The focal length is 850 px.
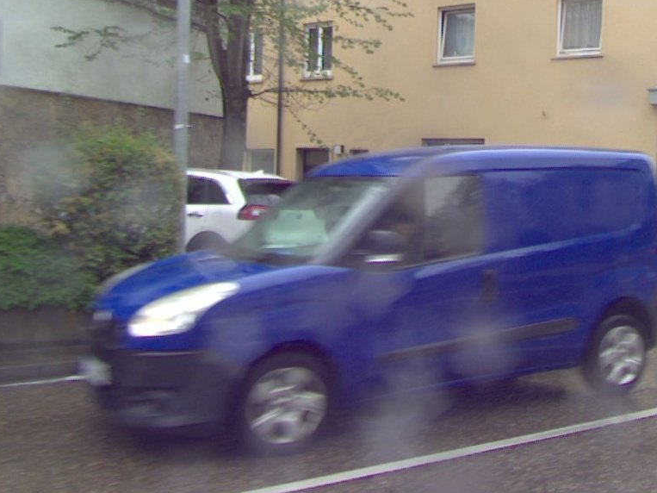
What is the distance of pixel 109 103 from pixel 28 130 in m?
1.82

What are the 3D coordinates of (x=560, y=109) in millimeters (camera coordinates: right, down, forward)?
(4927, -2773, 17499)

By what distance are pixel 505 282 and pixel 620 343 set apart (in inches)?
50.1

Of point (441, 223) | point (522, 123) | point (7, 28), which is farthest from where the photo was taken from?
point (522, 123)

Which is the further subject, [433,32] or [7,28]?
[433,32]

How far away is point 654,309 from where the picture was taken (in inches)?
247

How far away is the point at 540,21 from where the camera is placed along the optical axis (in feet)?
58.2

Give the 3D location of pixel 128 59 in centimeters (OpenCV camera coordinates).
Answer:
(-338, -309, 1470)

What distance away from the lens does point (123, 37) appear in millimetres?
13382

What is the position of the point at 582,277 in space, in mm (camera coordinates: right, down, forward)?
(1820, 212, 5944)

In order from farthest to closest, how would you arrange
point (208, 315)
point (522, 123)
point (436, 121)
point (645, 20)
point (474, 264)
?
point (436, 121) > point (522, 123) > point (645, 20) > point (474, 264) > point (208, 315)

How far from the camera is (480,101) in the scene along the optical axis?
18.8m

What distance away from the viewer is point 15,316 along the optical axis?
296 inches

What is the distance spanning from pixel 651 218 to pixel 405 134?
1406 centimetres

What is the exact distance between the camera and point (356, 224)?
5230 millimetres

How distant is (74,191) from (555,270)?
4.30m

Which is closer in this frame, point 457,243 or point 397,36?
point 457,243

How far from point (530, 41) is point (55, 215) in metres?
12.8

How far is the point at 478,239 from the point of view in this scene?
5.96 m

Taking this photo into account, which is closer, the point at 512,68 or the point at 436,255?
the point at 436,255

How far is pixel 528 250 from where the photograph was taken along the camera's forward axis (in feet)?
18.5

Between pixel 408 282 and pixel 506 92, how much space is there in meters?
14.0

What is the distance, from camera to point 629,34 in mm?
16389
